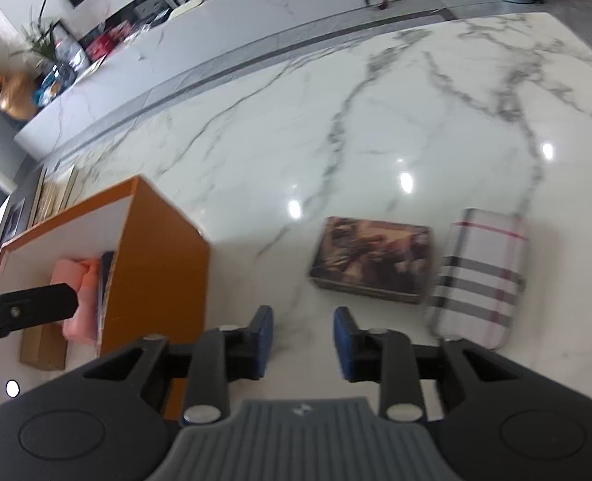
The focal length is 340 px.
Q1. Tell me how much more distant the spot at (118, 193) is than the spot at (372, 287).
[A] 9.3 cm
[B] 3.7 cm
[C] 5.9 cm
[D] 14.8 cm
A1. [B] 3.7 cm

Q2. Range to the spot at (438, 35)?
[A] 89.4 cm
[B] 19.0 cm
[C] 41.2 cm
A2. [C] 41.2 cm

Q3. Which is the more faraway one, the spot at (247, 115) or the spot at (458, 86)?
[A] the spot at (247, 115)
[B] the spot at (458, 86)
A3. [A] the spot at (247, 115)

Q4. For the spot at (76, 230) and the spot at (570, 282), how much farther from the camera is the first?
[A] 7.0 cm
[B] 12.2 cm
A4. [B] 12.2 cm

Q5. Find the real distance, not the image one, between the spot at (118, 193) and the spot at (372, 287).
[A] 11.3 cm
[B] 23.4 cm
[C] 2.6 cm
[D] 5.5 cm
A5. [B] 23.4 cm

